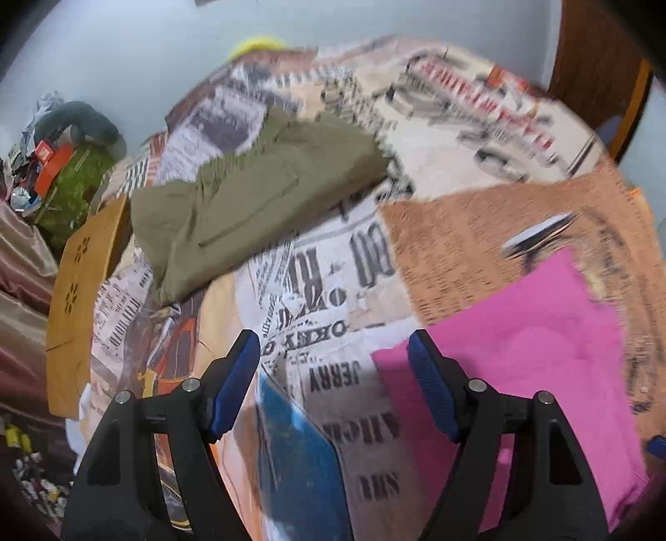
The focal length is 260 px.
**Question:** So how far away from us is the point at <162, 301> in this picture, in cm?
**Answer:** It's about 24.3 centimetres away.

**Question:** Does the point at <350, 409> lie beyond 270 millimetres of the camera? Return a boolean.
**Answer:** false

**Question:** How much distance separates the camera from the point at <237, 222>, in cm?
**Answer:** 22.0 centimetres or so.

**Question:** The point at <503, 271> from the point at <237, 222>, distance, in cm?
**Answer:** The distance is about 23.1 centimetres.

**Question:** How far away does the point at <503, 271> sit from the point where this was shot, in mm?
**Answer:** 168 millimetres, roughly.

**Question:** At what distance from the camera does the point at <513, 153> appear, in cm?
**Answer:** The depth is 21.9 centimetres.

